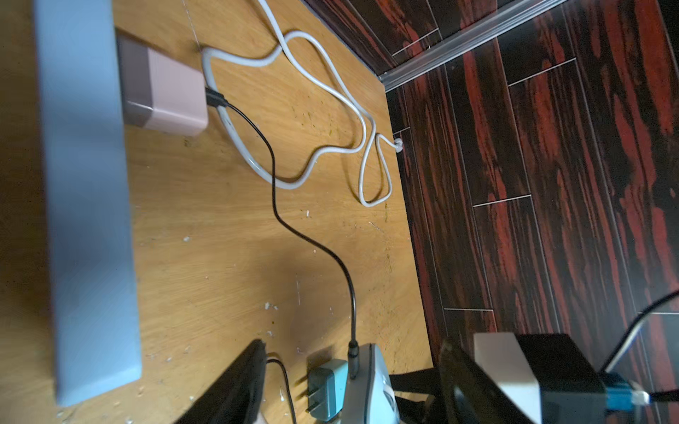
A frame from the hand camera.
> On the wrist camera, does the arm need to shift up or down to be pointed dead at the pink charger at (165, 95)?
up
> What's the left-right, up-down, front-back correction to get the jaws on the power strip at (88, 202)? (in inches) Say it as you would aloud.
left by five inches, up by two inches and forward by two inches
